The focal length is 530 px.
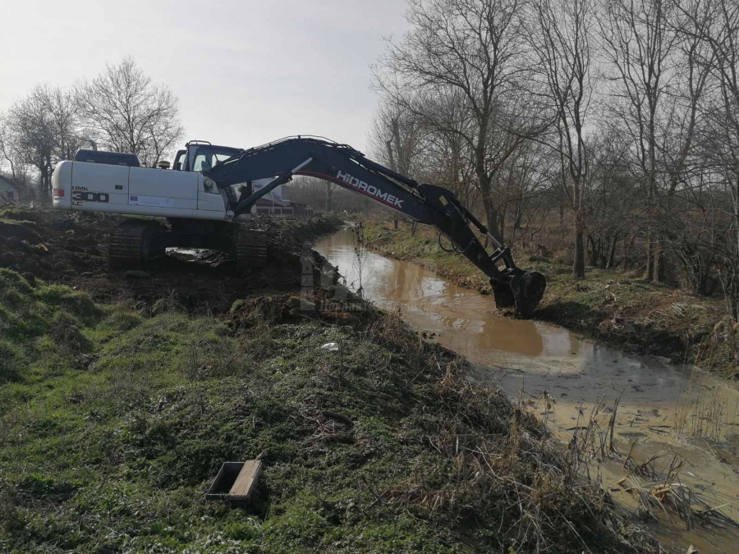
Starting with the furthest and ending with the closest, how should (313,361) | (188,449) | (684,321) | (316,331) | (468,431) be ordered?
(684,321), (316,331), (313,361), (468,431), (188,449)

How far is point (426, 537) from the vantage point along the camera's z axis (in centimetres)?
330

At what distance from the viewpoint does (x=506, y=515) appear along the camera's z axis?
3.69 metres

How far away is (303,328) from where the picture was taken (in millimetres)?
7578

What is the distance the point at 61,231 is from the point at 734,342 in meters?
17.0

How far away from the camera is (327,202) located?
67.9 m

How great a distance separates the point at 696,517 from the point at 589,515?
1.37m

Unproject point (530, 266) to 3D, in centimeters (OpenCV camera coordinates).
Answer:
(501, -33, 1664)

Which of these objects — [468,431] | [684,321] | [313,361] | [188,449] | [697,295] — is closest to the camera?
[188,449]

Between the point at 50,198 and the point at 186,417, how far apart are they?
33.1m

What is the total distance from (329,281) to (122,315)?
473cm

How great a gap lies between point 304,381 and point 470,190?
16.4 metres

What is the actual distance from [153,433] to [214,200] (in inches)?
300

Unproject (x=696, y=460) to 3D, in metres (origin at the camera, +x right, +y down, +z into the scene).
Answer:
(3.46, 1.94, 5.64)

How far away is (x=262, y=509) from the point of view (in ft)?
11.8

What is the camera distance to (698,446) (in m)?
5.93

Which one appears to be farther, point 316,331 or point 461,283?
point 461,283

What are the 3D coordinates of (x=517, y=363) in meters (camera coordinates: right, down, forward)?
(2.51, 1.46, 9.04)

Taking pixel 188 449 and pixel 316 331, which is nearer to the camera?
pixel 188 449

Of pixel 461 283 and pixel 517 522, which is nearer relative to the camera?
pixel 517 522

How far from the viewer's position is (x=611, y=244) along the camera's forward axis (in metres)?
18.8

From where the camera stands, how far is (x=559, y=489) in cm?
386

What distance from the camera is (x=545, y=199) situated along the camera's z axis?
23391 mm
